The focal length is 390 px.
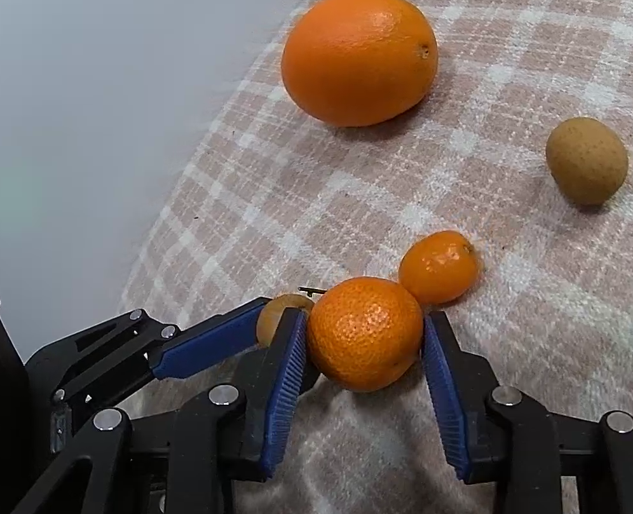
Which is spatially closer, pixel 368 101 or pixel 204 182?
pixel 368 101

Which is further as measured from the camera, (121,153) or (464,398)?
(121,153)

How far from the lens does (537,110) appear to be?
0.421 feet

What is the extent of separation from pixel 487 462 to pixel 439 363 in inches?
1.32

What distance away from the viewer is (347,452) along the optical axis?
0.456ft

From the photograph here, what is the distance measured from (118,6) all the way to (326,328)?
0.270 meters

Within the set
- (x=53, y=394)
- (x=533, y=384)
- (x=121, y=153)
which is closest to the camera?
(x=533, y=384)

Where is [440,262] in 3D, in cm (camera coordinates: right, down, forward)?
(3.9, 0.2, 12.1)

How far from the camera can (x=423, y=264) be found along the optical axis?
0.409 feet

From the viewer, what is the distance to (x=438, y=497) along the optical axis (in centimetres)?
11.2

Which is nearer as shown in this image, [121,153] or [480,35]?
[480,35]

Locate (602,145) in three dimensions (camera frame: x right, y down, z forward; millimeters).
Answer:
(84, -32, 90)

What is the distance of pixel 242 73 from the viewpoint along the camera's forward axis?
0.978ft

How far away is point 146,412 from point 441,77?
26.7 centimetres

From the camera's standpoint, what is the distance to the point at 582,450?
0.062 m

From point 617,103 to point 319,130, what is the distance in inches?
5.97

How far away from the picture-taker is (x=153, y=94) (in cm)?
26.5

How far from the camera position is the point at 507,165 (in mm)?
133

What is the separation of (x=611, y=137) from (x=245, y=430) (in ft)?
0.415

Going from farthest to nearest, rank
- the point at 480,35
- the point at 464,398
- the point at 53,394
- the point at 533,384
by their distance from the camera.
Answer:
the point at 480,35
the point at 53,394
the point at 533,384
the point at 464,398

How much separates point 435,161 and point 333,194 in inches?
2.07

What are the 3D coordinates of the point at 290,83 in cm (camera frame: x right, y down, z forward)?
(-1.3, -8.0, 17.0)

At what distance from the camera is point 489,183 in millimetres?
137
